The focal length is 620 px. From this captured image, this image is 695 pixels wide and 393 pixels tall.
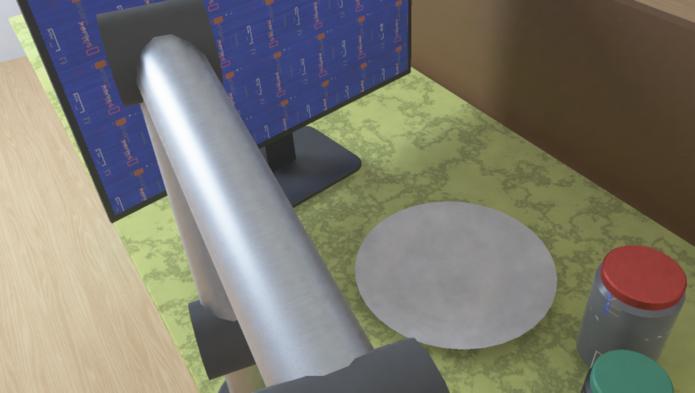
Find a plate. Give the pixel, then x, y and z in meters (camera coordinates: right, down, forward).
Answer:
[456, 275], at (0.148, 0.108, 0.840)

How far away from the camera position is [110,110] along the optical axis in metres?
0.777

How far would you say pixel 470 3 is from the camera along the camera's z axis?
3.579 ft

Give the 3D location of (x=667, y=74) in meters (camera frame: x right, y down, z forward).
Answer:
(0.423, -0.162, 0.815)

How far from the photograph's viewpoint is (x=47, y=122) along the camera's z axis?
8.268 feet

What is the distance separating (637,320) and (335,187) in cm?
51.0

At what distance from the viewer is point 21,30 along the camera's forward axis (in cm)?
155.2

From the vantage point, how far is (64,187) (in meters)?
2.179

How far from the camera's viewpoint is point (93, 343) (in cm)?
165.2

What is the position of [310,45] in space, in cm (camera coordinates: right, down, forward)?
(-5.7, -23.1, 94.0)

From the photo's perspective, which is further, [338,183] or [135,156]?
[338,183]

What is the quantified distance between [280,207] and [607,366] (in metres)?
0.404

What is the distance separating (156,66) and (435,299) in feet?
1.618

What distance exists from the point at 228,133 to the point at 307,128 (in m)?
0.721

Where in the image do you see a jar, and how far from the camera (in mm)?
[632, 304], 626 mm

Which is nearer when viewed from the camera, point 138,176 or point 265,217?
point 265,217

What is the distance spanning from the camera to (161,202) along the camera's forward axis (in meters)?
1.002

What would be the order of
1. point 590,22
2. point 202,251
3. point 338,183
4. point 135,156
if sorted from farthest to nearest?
point 338,183 → point 590,22 → point 135,156 → point 202,251

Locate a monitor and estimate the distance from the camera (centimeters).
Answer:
(263,79), 91.3 centimeters

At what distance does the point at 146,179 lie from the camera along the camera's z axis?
2.825 ft
